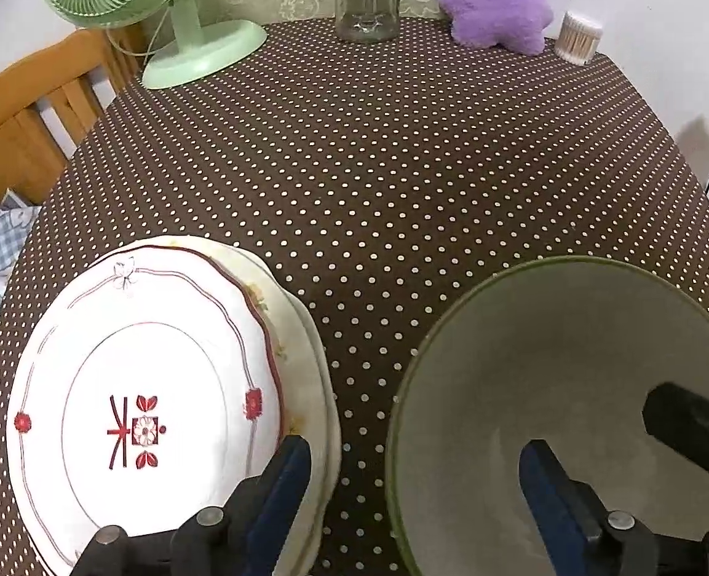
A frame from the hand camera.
Question: Does the brown dotted tablecloth at (384, 173) or the spot at (120, 377) sit farther from the camera?
Answer: brown dotted tablecloth at (384, 173)

Question: Tell me how far into the scene the cream plate at (310, 357) sits, measured from the camera. Measure in cm.
Answer: 14.9

Question: How far does the camera sit from the grey-green bowl at (569, 418) in cm?
Answer: 11.9

Question: Give me the depth of the spot at (198, 193). Measure in cm.
Answer: 25.9

Question: Which object lies further away from the lens, the spot at (623, 87) or the spot at (158, 358)?
Answer: spot at (623, 87)

Question: How far is the spot at (146, 298) from me, looking through this camera in cm?
Answer: 16.6

